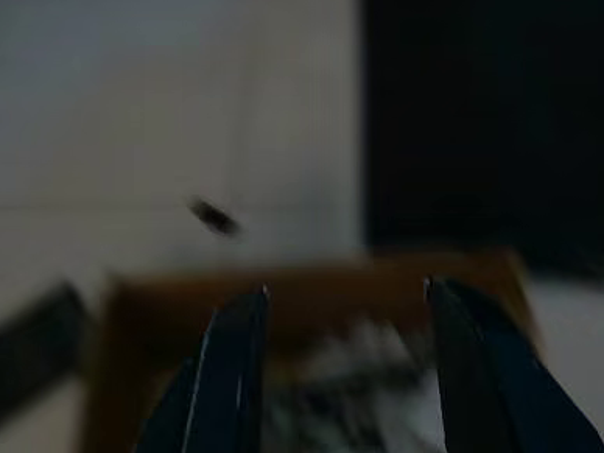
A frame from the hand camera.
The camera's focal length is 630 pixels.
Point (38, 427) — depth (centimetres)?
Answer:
78.2
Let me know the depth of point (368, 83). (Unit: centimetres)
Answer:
103.0
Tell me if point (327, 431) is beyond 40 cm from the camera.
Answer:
yes
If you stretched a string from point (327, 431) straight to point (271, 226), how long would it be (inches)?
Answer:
11.9
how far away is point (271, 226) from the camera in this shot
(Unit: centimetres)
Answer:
89.5
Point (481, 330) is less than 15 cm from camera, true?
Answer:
yes
